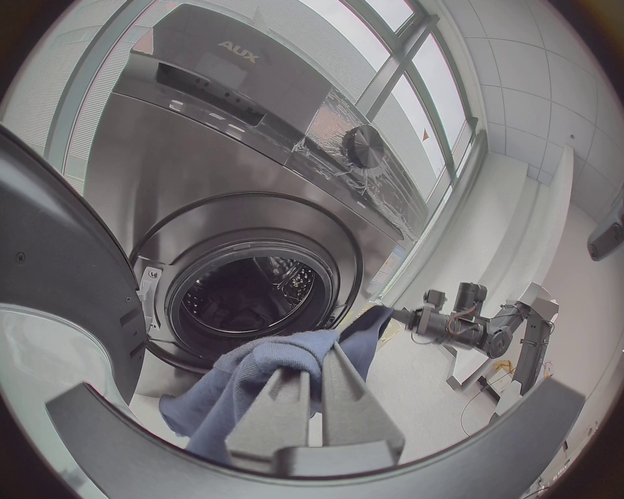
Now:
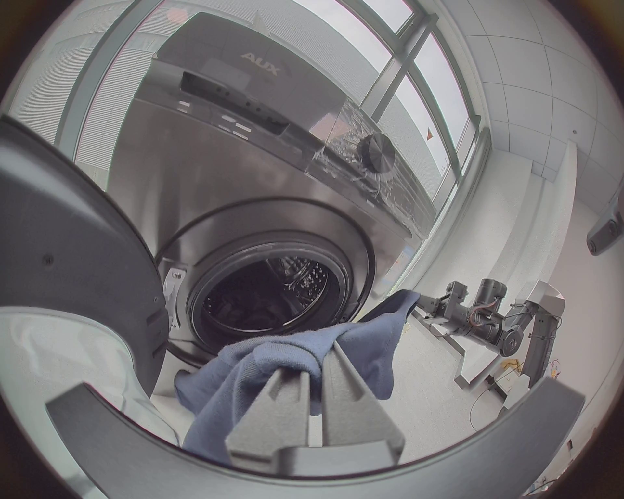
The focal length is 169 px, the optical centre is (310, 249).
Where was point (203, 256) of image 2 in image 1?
[180, 253]
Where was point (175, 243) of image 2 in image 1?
[151, 240]
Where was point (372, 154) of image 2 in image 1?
[359, 148]
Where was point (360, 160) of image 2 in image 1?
[345, 153]
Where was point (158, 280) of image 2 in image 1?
[131, 279]
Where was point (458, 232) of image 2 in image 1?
[452, 233]
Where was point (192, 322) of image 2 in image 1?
[171, 322]
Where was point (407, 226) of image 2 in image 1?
[397, 226]
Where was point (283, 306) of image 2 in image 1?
[270, 306]
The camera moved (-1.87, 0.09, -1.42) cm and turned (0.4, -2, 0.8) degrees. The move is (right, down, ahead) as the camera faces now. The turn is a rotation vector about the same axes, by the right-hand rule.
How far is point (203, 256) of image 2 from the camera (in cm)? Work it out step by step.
Match in image 1: (180, 253)
Lens distortion: too large to triangulate
Estimated depth: about 20.1 cm
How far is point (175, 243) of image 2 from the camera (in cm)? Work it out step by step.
Match in image 1: (151, 240)
Lens distortion: too large to triangulate
Estimated depth: about 17.5 cm
